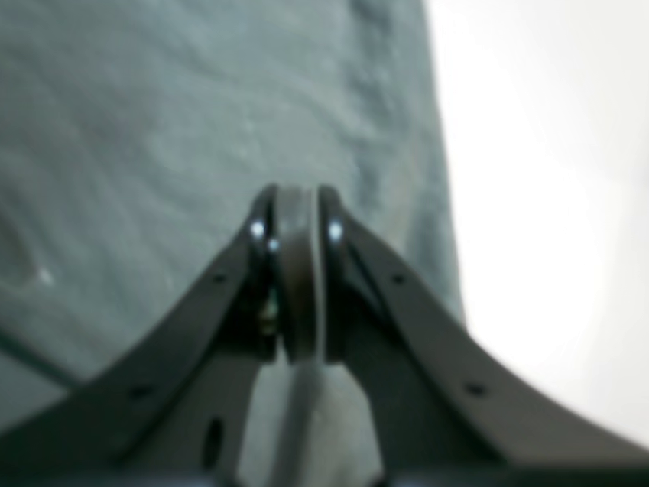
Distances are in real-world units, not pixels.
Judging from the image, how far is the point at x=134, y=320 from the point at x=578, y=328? That's roughly 9 inches.
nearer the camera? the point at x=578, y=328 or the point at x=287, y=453 The point at x=287, y=453, I think.
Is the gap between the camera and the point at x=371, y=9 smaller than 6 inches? no
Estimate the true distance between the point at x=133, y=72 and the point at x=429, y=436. It's about 7 inches.
